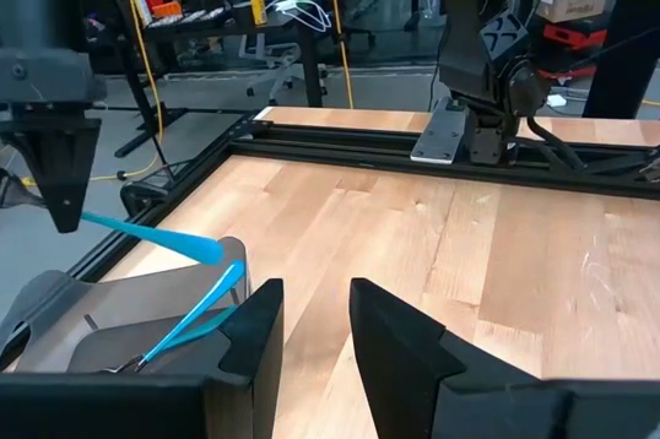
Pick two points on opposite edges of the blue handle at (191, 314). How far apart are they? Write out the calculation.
Physical size ≈ 12.0 cm
Edges: (145, 361), (243, 263)
Size in pixels = √((243 - 145)² + (361 - 263)²) = 139 px
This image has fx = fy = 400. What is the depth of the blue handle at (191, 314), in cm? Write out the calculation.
Distance = focal length · physical size / size in pixels = 400 · 12.0 / 139 = 34.5 cm
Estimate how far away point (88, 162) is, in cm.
24.3
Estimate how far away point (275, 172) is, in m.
0.569
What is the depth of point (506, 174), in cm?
45.1
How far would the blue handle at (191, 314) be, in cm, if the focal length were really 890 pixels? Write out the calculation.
Distance = focal length · physical size / size in pixels = 890 · 12.0 / 139 = 76.8 cm
